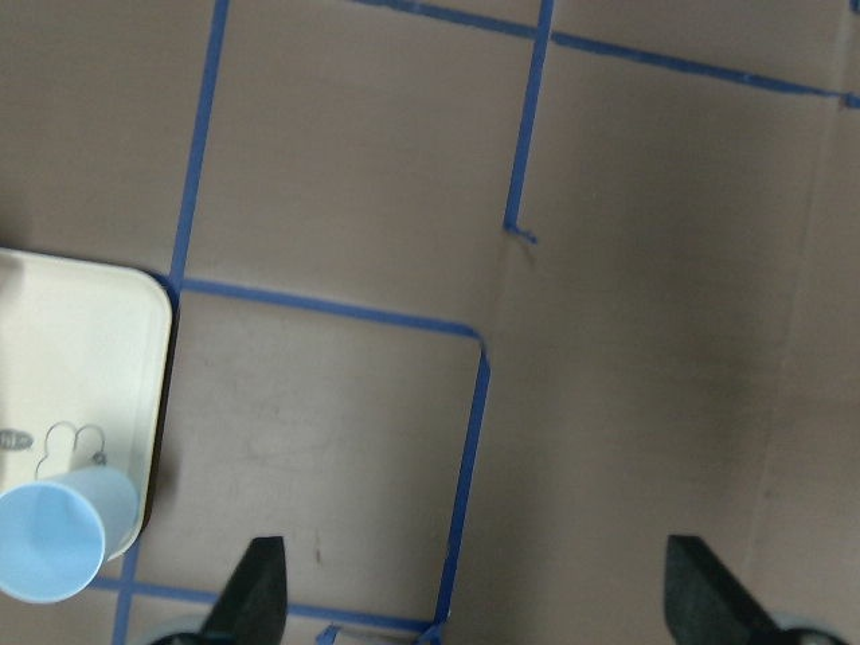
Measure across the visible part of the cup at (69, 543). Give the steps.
Actual span: about 8.2 cm
Edge pixels: (69, 472), (69, 597)
Span in pixels = 597 - 472 = 125 px
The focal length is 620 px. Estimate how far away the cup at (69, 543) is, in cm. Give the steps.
Distance = focal length * actual span / span in pixels = 620 * 8.2 / 125 = 40.7 cm
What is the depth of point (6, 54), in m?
0.454
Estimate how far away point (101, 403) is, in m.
0.482
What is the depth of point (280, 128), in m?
0.465
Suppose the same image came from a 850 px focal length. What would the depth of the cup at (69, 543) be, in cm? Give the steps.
Distance = focal length * actual span / span in pixels = 850 * 8.2 / 125 = 55.8 cm
